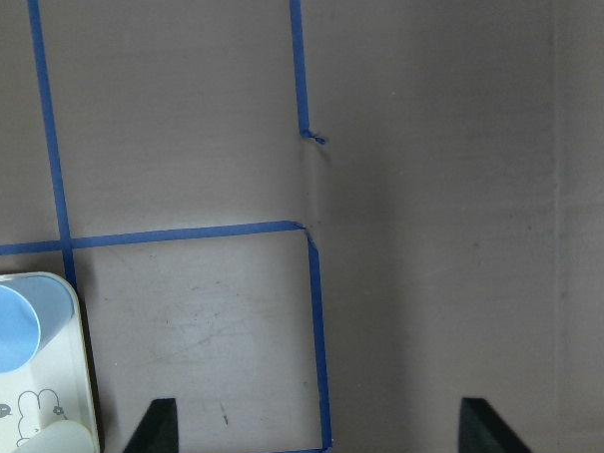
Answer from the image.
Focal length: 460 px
1. How far are the pincers' tips from the cup @ (15, 316)? No need to be exact.
approximately 40 cm
